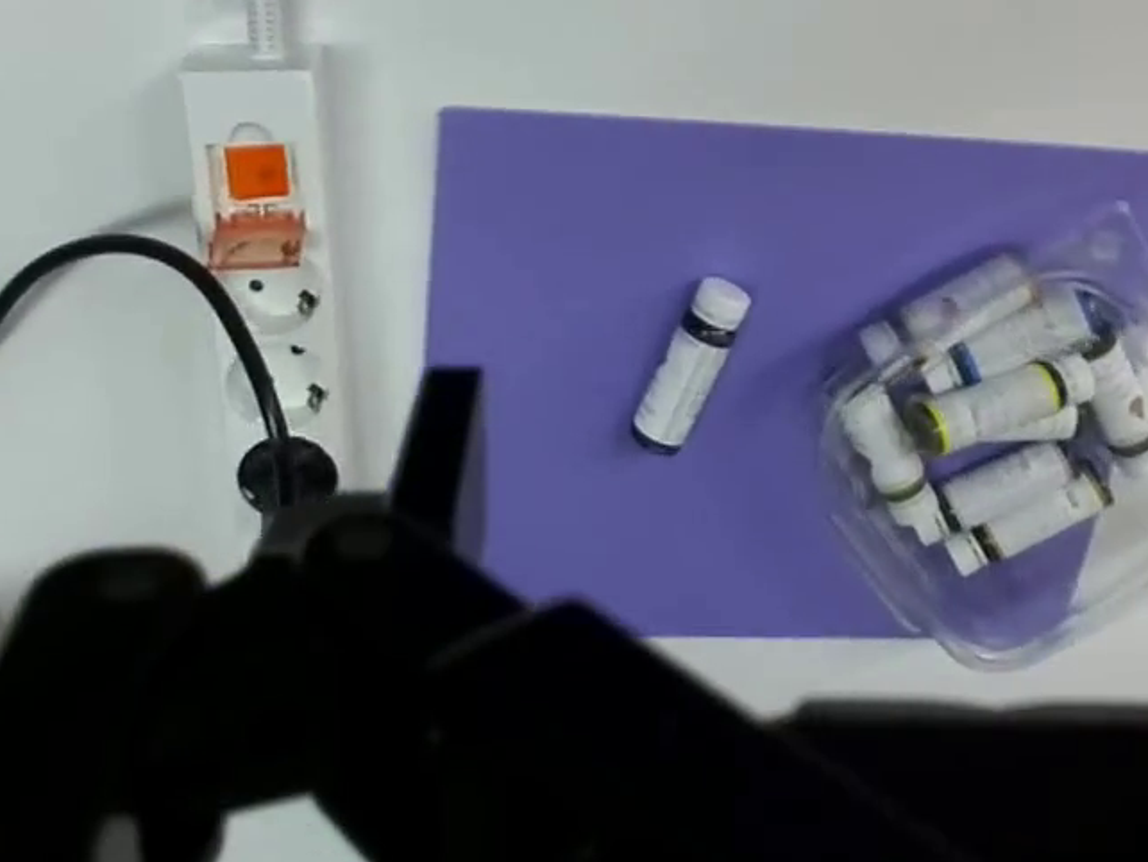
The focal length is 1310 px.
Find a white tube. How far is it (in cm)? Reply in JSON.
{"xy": [696, 363], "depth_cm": 55.8}
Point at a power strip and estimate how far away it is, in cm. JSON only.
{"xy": [292, 331], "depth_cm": 51.8}
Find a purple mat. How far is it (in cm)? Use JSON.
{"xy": [594, 229], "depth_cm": 54.7}
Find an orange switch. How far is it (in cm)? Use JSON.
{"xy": [258, 172], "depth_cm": 48.1}
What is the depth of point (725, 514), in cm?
61.8
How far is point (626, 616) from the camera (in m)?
0.638
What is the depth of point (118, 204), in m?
0.516
